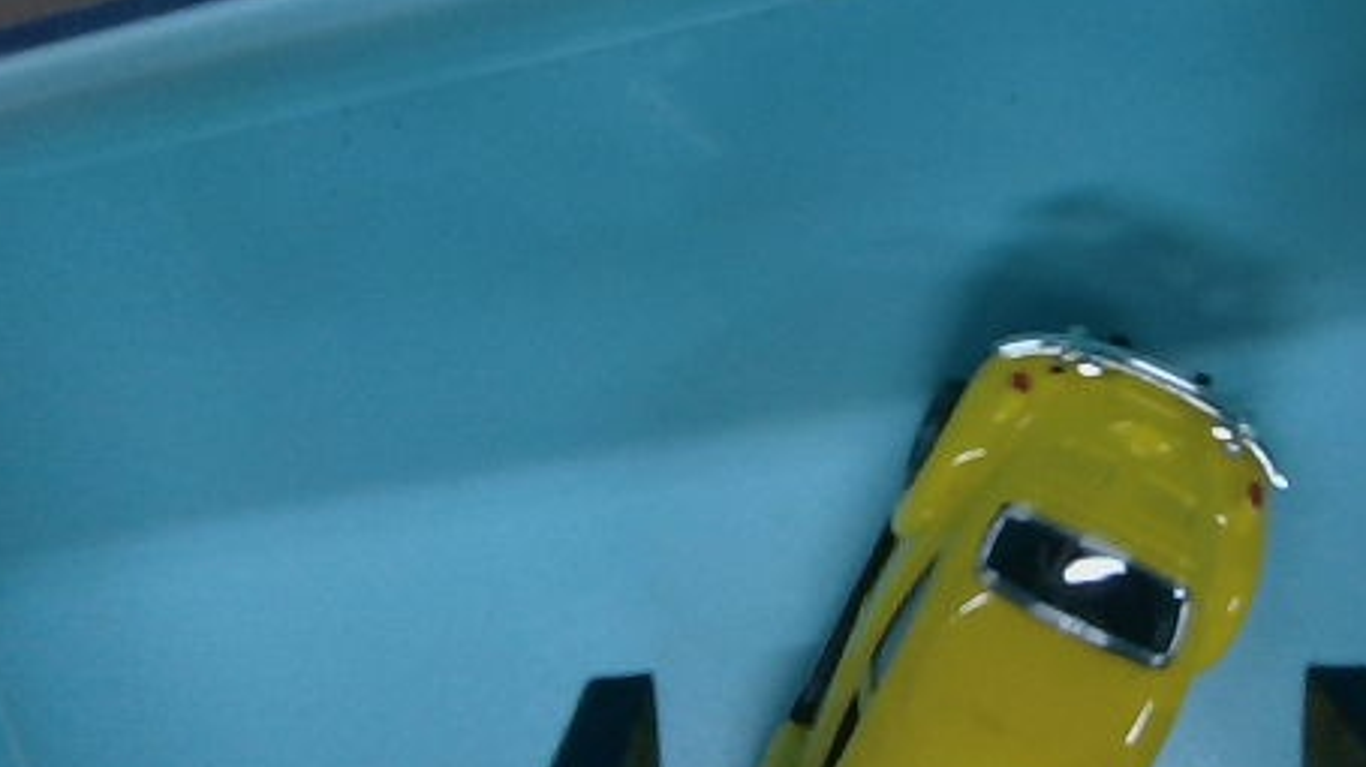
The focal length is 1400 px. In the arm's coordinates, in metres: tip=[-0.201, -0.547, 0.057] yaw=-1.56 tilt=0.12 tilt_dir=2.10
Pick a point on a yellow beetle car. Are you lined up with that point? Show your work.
Yellow beetle car: at (1063, 572)
Going straight down, the gripper lands at: (979, 659)
Offset right in the image ~ 0.011 m
Offset up in the image ~ 0.011 m
Image right, in the arm's axes = (cos(yaw), sin(yaw)) = (cos(-1.56), sin(-1.56)) = (0.011, -1.000)
Image up, in the arm's axes = (-sin(yaw), cos(yaw)) = (1.000, 0.011)
Move = offset right * image right + offset up * image up = 0.011 * (0.011, -1.000) + 0.011 * (1.000, 0.011) = (0.011, -0.011) m
Target = tip + move = (-0.201, -0.547) + (0.011, -0.011) = (-0.190, -0.558) m
Length of the move = sqrt(0.011**2 + (-0.011)**2) = 0.016 m
Lined up (within 0.02 m)? 0.016 < 0.02, so yes
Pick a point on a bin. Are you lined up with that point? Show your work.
Bin: at (440, 332)
Going straight down, the gripper lands at: (979, 659)
Offset right in the image ~ -0.083 m
Offset up in the image ~ 0.034 m
Image right, in the arm's axes = (cos(yaw), sin(yaw)) = (cos(-1.56), sin(-1.56)) = (0.011, -1.000)
Image up, in the arm's axes = (-sin(yaw), cos(yaw)) = (1.000, 0.011)
Move = offset right * image right + offset up * image up = -0.083 * (0.011, -1.000) + 0.034 * (1.000, 0.011) = (0.033, 0.083) m
Target = tip + move = (-0.201, -0.547) + (0.033, 0.083) = (-0.168, -0.464) m
Length of the move = sqrt(0.033**2 + 0.083**2) = 0.089 m
Lined up (within 0.02 m)? 0.089 >= 0.02, so no
